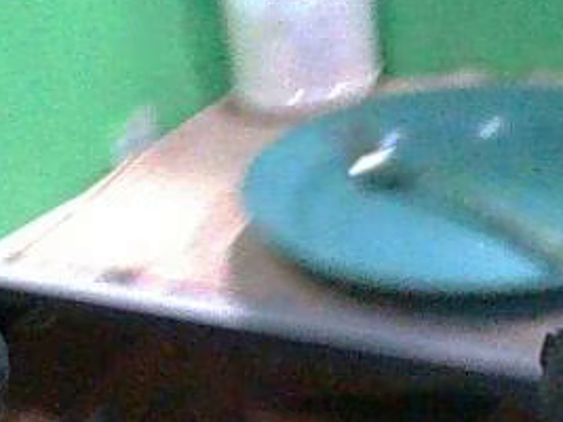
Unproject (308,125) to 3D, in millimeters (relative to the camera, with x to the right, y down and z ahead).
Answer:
(14, -46, 476)

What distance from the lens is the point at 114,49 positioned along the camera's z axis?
1.729 ft

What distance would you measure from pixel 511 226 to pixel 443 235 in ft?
0.10

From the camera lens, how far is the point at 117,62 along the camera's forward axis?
528mm

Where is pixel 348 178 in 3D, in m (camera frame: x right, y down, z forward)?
(0.034, -0.016, 0.454)

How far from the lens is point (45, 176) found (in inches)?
19.28

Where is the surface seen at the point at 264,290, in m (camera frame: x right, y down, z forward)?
(-0.008, 0.036, 0.381)

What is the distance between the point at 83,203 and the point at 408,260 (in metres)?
0.20

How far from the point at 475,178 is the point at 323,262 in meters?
0.12

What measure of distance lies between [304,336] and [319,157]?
5.32 inches

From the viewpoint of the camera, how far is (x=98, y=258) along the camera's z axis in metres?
0.43

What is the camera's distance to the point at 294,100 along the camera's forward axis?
57.0 cm

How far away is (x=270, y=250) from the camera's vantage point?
411 mm

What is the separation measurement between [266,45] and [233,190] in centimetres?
12.7

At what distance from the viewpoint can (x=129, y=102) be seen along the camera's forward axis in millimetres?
542

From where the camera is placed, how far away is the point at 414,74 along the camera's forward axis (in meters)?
0.63

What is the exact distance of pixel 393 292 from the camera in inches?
14.31
